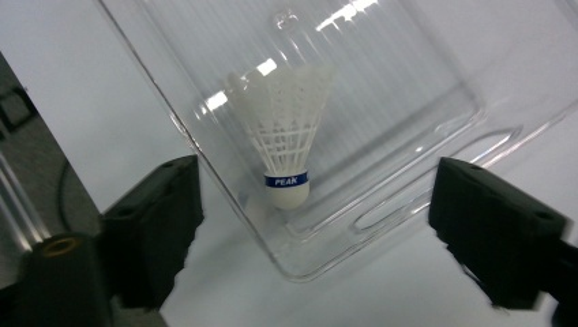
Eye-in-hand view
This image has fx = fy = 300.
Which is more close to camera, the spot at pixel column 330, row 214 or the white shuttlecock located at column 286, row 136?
The white shuttlecock located at column 286, row 136
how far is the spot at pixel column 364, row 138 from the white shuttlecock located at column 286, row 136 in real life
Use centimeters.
6.0 cm
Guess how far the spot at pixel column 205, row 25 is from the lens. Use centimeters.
19.6 cm
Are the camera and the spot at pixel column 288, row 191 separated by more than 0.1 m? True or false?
True
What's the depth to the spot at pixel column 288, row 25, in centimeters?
19.5 cm
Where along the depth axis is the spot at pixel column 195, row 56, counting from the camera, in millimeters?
196 mm
